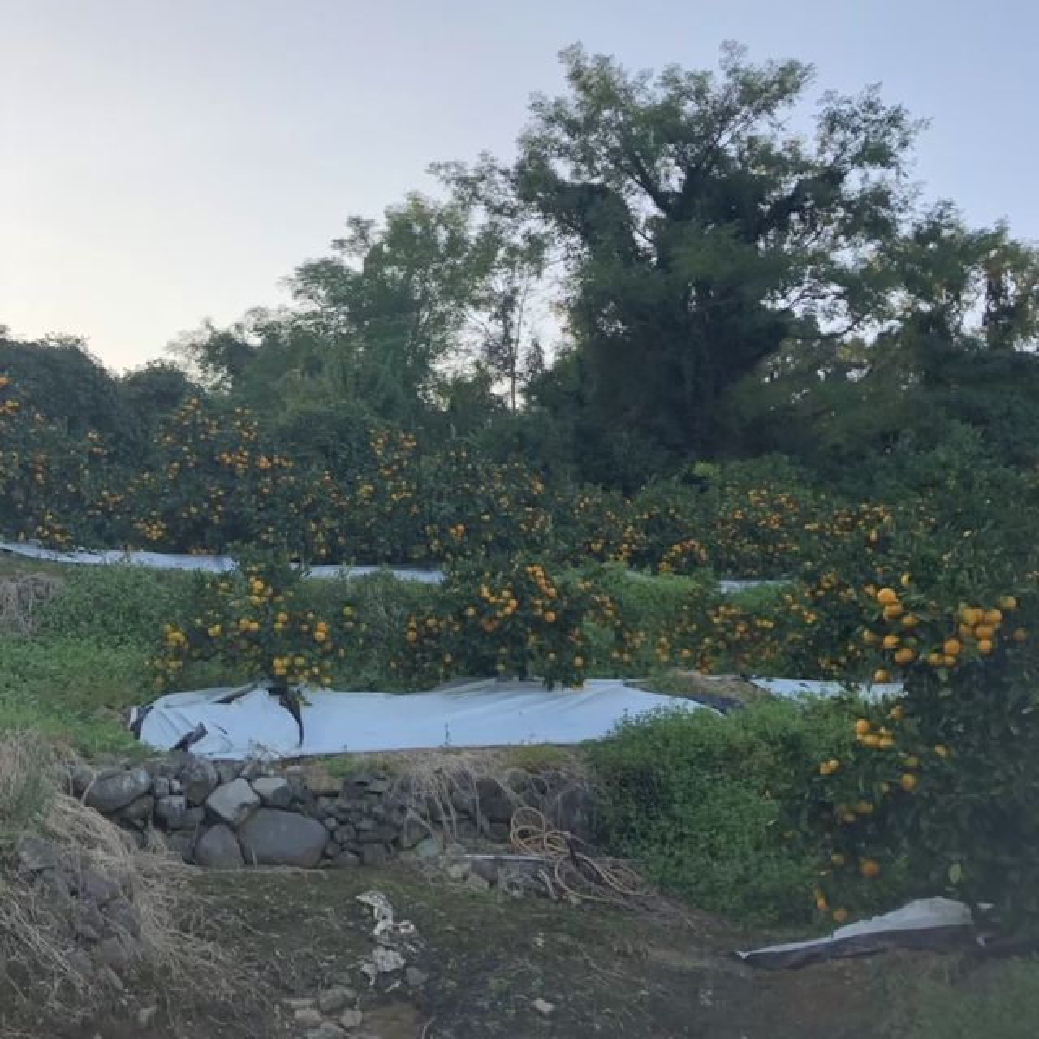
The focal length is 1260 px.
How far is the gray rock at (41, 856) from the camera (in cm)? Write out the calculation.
Edges: (17, 856), (60, 856)
Actual size ≈ 15.6 cm
Size in pixels = 60 - 17 = 43 px
Depth = focal length · actual size / size in pixels = 1260 · 15.6 / 43 = 457.1 cm
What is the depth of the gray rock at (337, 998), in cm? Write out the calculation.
Edges: (319, 1007), (353, 991)
Actual size ≈ 14.0 cm
Size in pixels = √((353 - 319)² + (1007 - 991)²) = 38 px
Depth = focal length · actual size / size in pixels = 1260 · 14.0 / 38 = 464.2 cm
